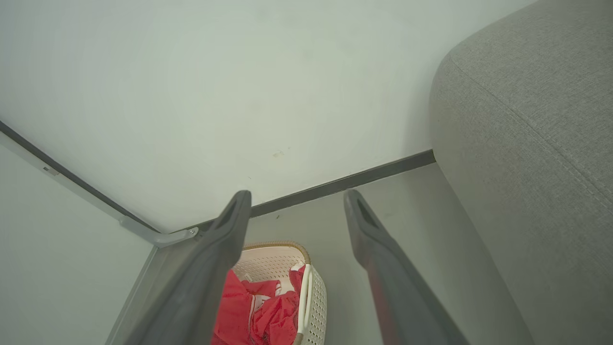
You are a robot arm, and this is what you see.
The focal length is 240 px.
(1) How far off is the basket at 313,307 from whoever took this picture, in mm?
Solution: It's 427mm away.
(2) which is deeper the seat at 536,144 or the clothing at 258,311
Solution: The more distant is the clothing.
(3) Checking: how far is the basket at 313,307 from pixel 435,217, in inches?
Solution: roughly 13.3in
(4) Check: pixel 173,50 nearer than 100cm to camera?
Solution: yes
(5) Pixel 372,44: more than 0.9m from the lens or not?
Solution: no
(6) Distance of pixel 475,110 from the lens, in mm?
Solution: 291mm, roughly.
